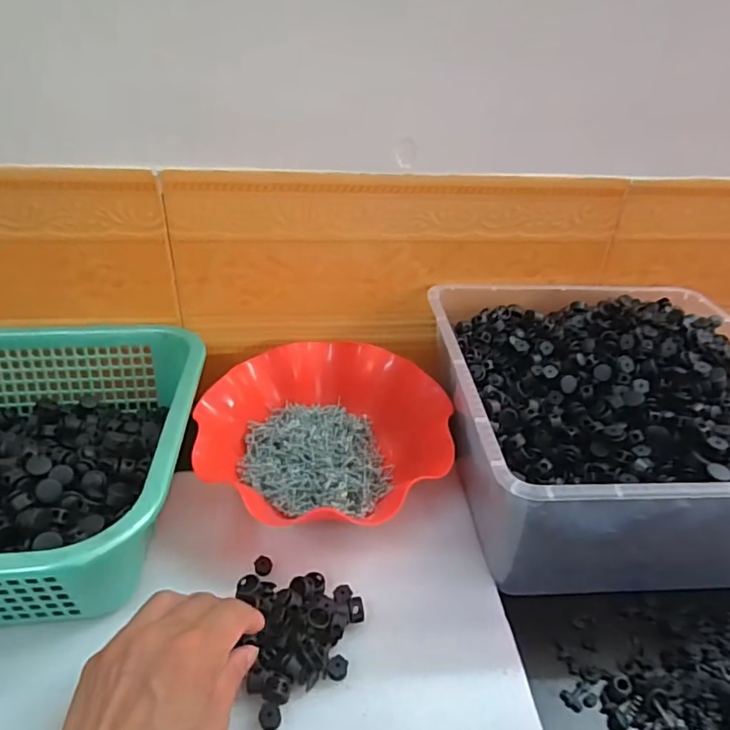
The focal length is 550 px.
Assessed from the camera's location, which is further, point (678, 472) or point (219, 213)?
point (219, 213)

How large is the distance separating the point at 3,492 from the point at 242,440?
0.651 feet

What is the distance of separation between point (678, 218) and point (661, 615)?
390 mm

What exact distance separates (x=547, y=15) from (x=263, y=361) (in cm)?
91.4

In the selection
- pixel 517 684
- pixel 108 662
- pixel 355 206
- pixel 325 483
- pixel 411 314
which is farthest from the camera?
pixel 411 314

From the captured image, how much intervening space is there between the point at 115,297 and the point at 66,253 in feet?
0.194

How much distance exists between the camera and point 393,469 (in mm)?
518

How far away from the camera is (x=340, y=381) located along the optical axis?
576mm

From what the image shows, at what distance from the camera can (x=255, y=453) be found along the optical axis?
0.518 m

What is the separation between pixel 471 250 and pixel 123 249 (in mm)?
344

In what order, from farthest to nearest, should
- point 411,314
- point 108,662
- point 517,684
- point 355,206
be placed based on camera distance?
point 411,314, point 355,206, point 517,684, point 108,662

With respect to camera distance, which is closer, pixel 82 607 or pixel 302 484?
pixel 82 607

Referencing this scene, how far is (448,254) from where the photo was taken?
566 mm

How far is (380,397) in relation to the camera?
56.7 centimetres

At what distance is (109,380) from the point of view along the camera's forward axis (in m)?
0.571

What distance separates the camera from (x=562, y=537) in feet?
1.258

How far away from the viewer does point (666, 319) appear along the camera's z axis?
0.531m

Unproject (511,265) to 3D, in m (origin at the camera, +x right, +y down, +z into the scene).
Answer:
(0.156, -0.106, 0.582)

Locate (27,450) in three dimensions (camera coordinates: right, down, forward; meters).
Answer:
(-0.259, 0.066, 0.418)

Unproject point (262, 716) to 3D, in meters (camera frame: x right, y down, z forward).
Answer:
(-0.064, 0.218, 0.338)

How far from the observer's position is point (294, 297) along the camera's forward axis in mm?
581

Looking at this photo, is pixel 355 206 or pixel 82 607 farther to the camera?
pixel 355 206

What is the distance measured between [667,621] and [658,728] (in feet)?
0.257
